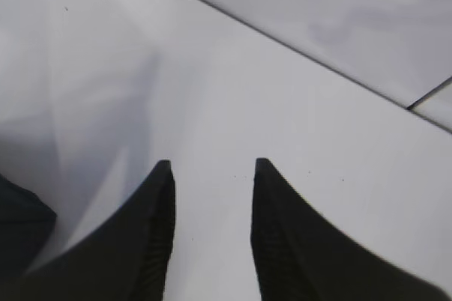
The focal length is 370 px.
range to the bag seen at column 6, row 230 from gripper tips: 18 cm
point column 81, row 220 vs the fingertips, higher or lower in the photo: lower
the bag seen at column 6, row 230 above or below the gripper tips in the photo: below
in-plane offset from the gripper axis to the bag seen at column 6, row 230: left: 13 cm, down: 10 cm
